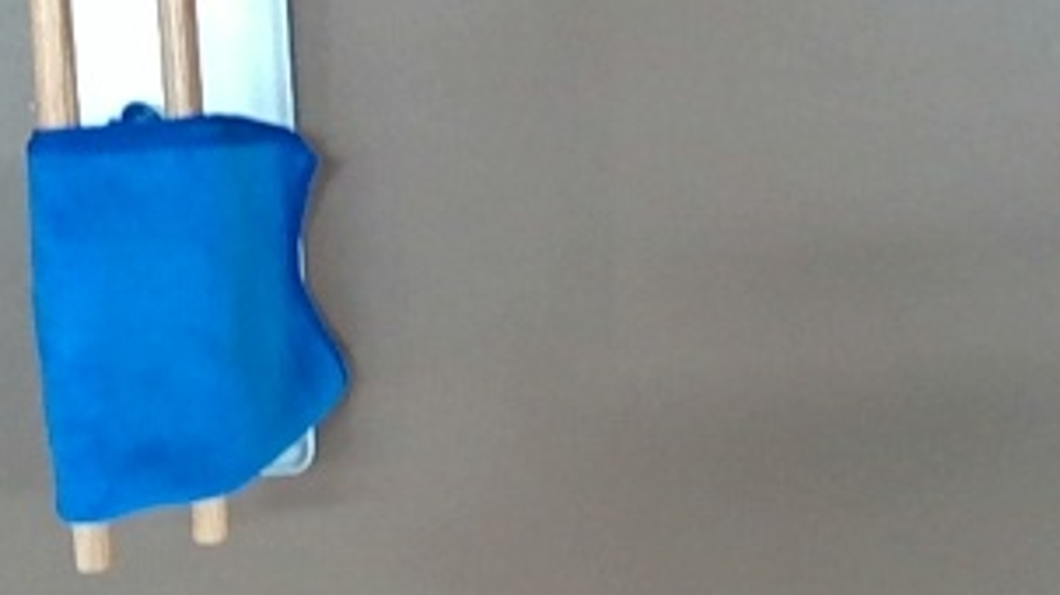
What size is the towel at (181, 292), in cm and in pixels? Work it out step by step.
Actual size ≈ 15.1 cm
Edge pixels: (159, 117), (208, 495)
Size in the image = sqrt((208 - 159)^2 + (495 - 117)^2) = 381 px
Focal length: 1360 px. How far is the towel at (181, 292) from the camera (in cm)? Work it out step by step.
Distance from the camera = focal length * actual size / size in the image = 1360 * 15.1 / 381 = 53.9 cm
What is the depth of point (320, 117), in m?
0.639
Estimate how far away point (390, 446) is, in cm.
66.0
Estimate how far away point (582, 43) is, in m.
0.639
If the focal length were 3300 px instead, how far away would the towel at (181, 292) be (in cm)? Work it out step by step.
Distance from the camera = focal length * actual size / size in the image = 3300 * 15.1 / 381 = 130.8 cm
